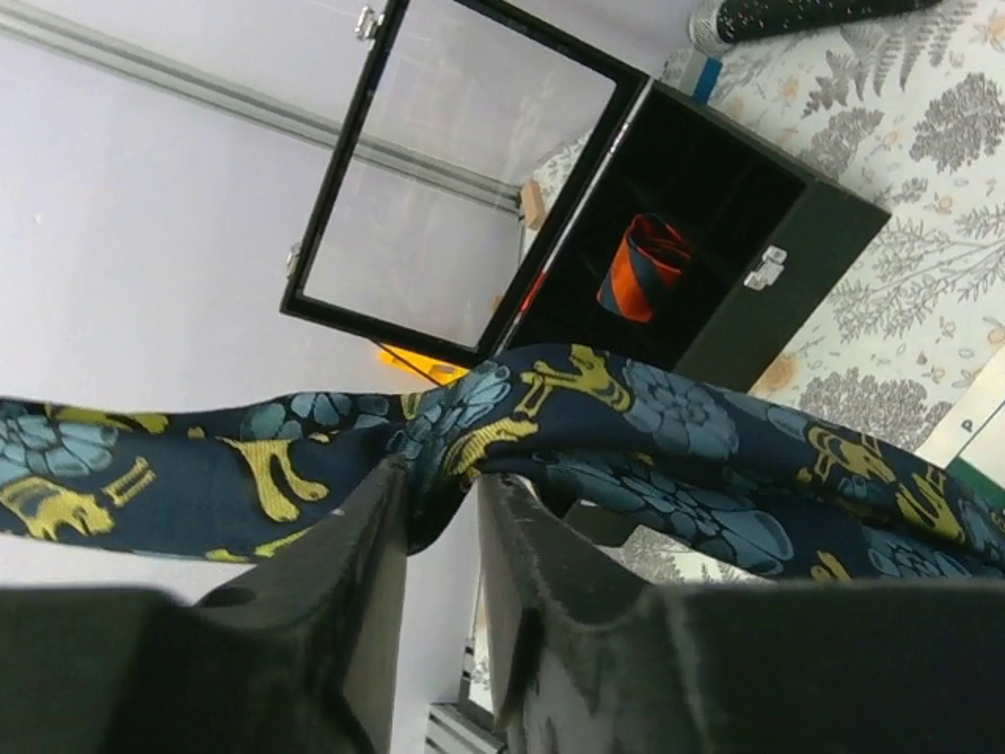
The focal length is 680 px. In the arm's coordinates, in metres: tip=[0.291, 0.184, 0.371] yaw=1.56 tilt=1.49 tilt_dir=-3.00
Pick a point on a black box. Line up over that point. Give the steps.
Black box: pixel (779, 234)
Going straight down, the gripper lands at: (444, 468)
Gap right in the picture ~ -0.079 m, ignoring height (the point only appears right of the landing spot because of the viewpoint)
Gap up in the picture ~ 0.251 m
Picture right, in the arm's axes = (cos(yaw), sin(yaw)) = (cos(1.56), sin(1.56)) = (0.011, 1.000)
Picture up, in the arm's axes = (-sin(yaw), cos(yaw)) = (-1.000, 0.011)
Move = gap right * picture right + gap up * picture up = -0.079 * (0.011, 1.000) + 0.251 * (-1.000, 0.011) = (-0.252, -0.076) m
Target = tip + move = (0.291, 0.184) + (-0.252, -0.076) = (0.039, 0.108) m
Length of the move = sqrt((-0.252)**2 + (-0.076)**2) = 0.263 m
Lined up already (within 0.02 m)? 0.263 >= 0.02, so no
